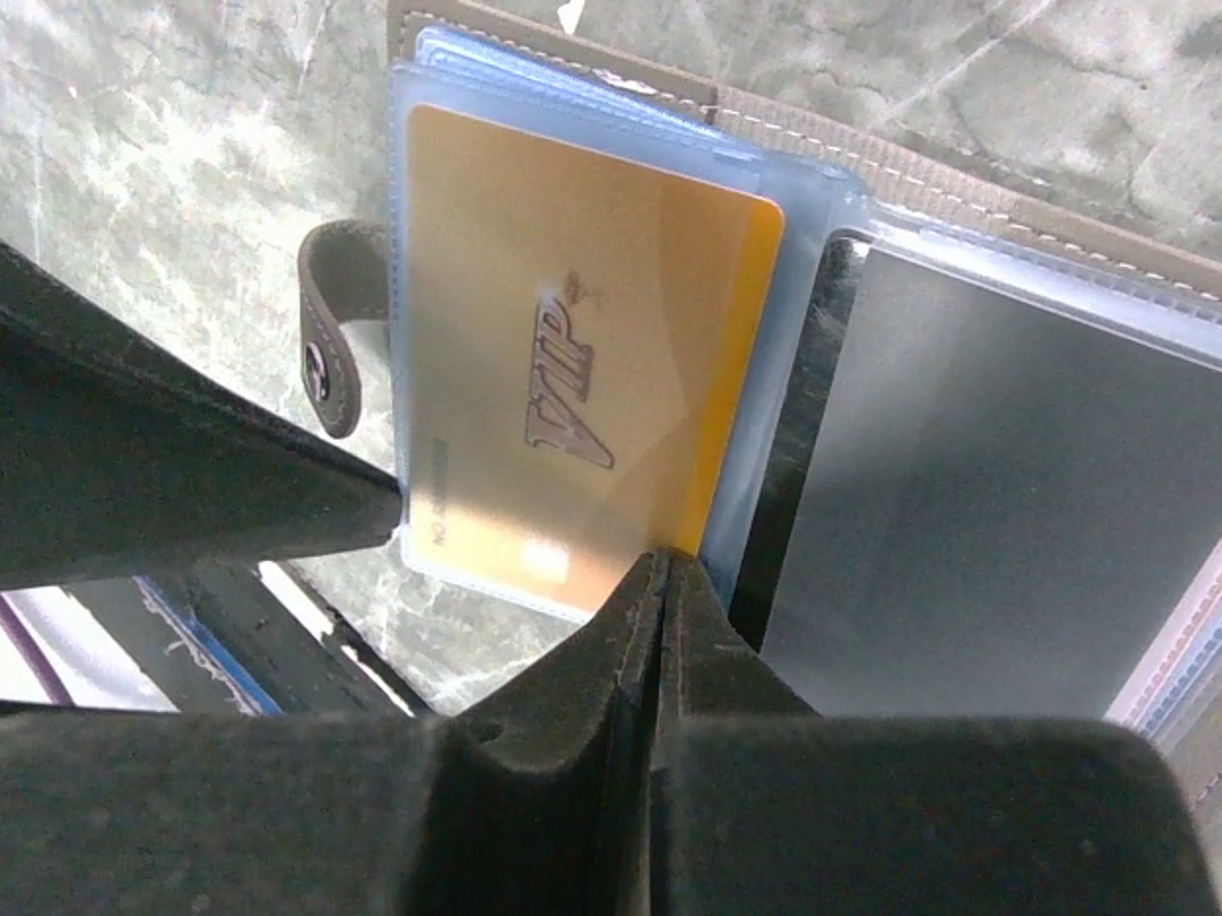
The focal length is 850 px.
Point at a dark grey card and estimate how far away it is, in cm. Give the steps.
Location: (1042, 456)
Opposite edges: (806, 464), (1182, 597)
Span in pixels = √((1182 − 806)² + (597 − 464)²) = 399 px
Real span ≈ 5.1 cm
Depth = focal length × real span ÷ span in pixels = 850 × 5.1 ÷ 399 = 10.9 cm
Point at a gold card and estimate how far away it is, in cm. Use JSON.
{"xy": [591, 259], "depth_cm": 12.3}
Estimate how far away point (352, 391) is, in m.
0.14
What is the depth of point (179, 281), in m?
0.21
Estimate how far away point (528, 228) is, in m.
0.12
